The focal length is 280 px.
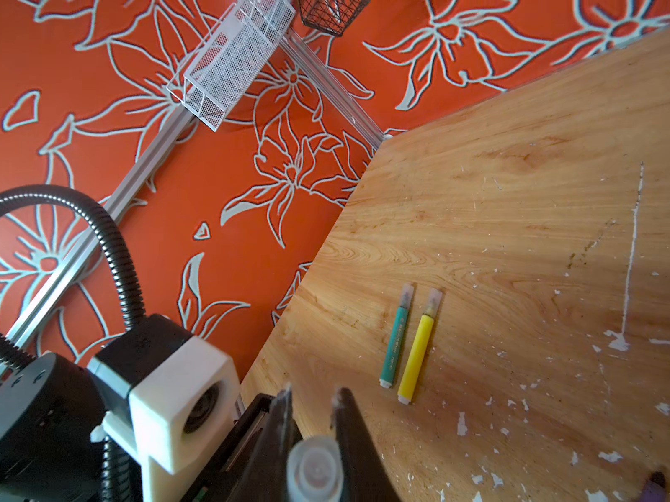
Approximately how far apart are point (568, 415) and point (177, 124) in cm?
72.2

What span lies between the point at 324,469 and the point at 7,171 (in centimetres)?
72.5

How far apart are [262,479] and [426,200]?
0.499 m

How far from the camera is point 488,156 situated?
1.485 ft

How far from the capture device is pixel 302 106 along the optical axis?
2.383 feet

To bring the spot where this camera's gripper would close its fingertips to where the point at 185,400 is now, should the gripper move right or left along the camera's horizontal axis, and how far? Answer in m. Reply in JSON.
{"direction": "left", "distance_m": 0.042}

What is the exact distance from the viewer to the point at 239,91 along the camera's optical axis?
1.831ft

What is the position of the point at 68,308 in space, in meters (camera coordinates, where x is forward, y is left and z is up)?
(0.519, 0.528, -0.107)

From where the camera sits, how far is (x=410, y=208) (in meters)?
0.532

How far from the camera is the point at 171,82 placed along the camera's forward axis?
0.576 meters

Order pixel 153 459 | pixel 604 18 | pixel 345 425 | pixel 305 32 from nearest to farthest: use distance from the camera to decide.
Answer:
pixel 345 425, pixel 153 459, pixel 604 18, pixel 305 32

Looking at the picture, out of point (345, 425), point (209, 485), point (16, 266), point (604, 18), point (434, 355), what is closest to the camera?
point (345, 425)

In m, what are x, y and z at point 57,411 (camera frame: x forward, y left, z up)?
(0.135, 0.142, -0.077)

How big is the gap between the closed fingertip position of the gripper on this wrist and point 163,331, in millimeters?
67

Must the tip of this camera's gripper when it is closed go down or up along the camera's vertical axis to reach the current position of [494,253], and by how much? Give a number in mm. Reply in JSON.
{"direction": "up", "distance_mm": 45}

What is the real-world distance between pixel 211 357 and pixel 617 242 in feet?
1.131

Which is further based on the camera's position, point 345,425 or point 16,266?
point 16,266

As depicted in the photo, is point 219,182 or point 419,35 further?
point 219,182

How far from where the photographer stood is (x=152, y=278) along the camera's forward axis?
587mm

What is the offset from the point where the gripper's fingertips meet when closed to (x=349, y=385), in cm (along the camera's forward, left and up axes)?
(31.6, -2.7, -13.3)

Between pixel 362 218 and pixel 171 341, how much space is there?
0.559 meters

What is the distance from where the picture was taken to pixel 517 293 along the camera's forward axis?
12.25 inches

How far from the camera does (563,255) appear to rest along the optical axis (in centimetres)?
29.8

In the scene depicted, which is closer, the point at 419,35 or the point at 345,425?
the point at 345,425

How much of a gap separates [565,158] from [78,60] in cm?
81.6

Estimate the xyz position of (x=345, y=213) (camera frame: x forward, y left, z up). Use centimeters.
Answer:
(73.3, -2.3, 9.2)

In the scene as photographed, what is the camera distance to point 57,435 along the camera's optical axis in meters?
0.135
